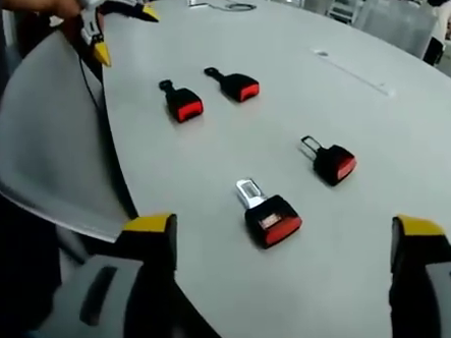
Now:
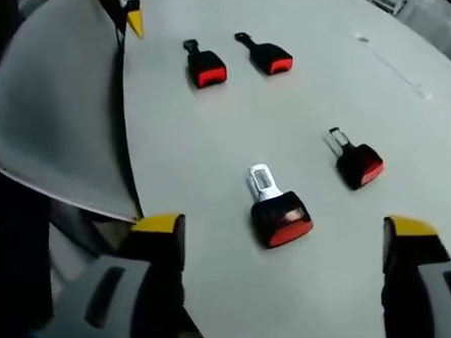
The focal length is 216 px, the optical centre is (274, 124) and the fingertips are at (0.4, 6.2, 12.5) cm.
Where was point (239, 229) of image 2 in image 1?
[236, 235]
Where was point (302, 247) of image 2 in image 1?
[296, 242]
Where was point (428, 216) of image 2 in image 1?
[418, 206]
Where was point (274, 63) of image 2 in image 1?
[243, 90]
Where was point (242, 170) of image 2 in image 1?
[230, 186]
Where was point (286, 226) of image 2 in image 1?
[278, 225]
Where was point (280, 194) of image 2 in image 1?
[267, 199]
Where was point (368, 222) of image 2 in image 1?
[352, 211]
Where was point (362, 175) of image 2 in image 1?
[337, 171]
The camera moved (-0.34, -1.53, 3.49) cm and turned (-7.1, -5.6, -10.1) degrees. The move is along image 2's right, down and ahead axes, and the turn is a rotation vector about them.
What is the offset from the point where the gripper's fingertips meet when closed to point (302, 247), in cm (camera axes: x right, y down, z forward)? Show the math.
Same point in image 1: (296, 242)
Lens distortion: noticeable, but triangulation still works here
Without the rotation = (296, 242) rotated by (7.1, 5.6, 10.1) degrees = (298, 214)
Parallax in y = 214 - 247 = -33 px
Pixels from centre = 214 - 124 = 90 px
Depth = (focal length × move down - pixels from centre × move ahead) / parallax = (216 × (-1.53) - 90 × 3.49) / (-33) = (-330.48 - 314.1) / (-33) = -644.58 / (-33) = 19.5 cm
Right of the camera ≈ 3.0 cm
Down from the camera ≈ 12.6 cm
From the fingertips = (right, down, depth) - fingertips = (3.0, 12.6, 19.5) - (0.4, 6.2, 12.5) = (2.6, 6.4, 7.0) cm
Is that point where the fingertips would close? no
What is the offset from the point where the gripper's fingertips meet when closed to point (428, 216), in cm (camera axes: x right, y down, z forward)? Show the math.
Same point in image 1: (418, 206)
Lens distortion: too large to triangulate
Depth ≈ 22.8 cm
Right of the camera ≈ 21.8 cm
Down from the camera ≈ 13.0 cm
From the fingertips = (right, down, depth) - fingertips = (21.8, 13.0, 22.8) - (0.4, 6.2, 12.5) = (21.4, 6.8, 10.3) cm
Is that point where the fingertips would close? no
